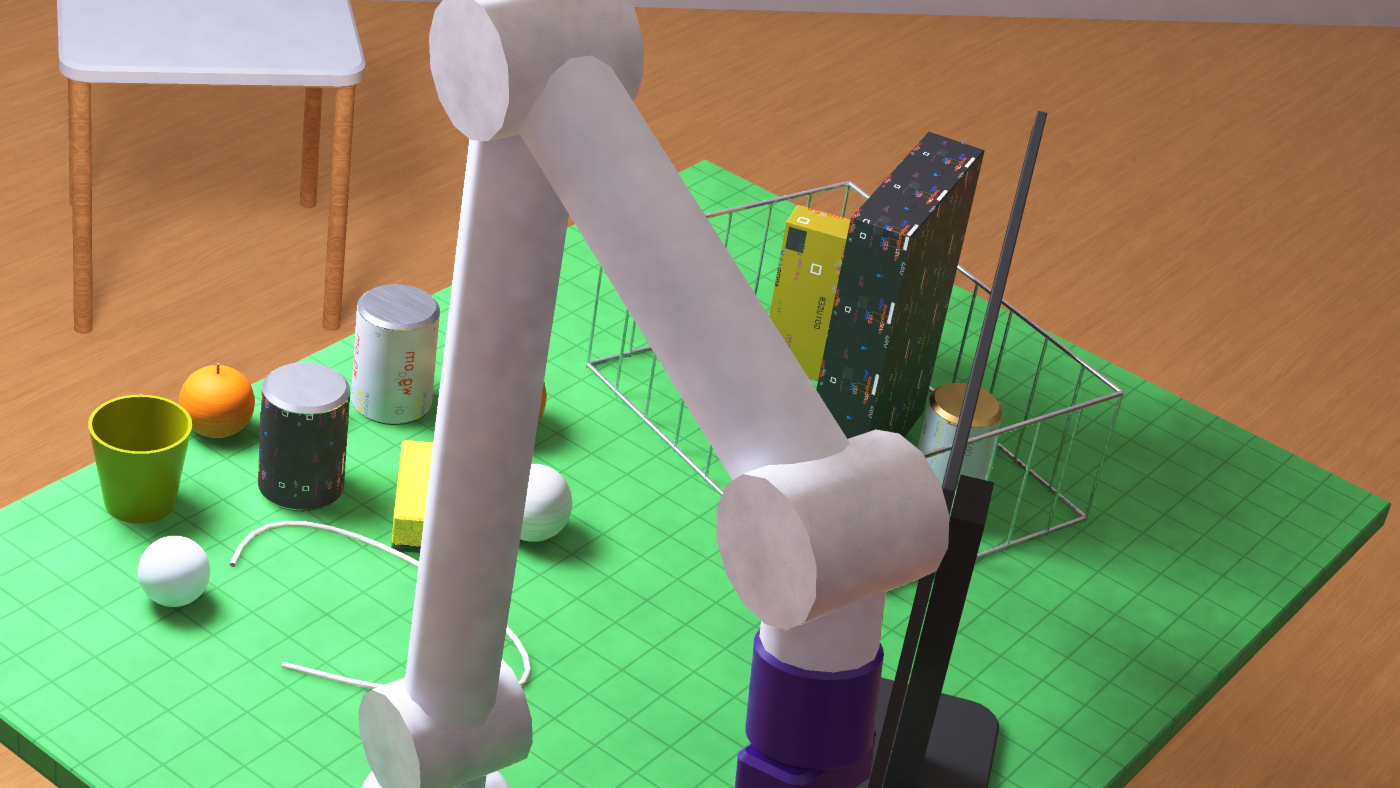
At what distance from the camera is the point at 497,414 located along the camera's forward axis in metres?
1.470

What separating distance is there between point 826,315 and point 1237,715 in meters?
1.271

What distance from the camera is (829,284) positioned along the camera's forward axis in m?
2.239

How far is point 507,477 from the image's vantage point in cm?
150.5

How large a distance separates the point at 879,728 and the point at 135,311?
83.19 inches

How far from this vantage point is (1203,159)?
463.7cm

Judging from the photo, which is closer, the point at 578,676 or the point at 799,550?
the point at 799,550

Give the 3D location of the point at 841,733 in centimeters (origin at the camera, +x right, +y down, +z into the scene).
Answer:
(7.7, 18.4, 127.6)

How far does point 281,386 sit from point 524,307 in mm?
606

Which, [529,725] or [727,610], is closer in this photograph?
[529,725]

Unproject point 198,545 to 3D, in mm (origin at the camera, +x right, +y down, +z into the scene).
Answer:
(-403, 122, 1887)

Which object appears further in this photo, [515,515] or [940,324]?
[940,324]

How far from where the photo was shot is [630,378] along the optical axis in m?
2.258

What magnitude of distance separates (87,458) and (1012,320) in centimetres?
151.5

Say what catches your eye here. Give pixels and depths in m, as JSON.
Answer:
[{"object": "ball", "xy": [174, 571], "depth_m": 1.859}, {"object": "cup", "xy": [140, 455], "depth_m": 1.921}]

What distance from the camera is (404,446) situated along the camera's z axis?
205.4cm

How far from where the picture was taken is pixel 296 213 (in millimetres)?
3990

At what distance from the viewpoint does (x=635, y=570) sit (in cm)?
201.5
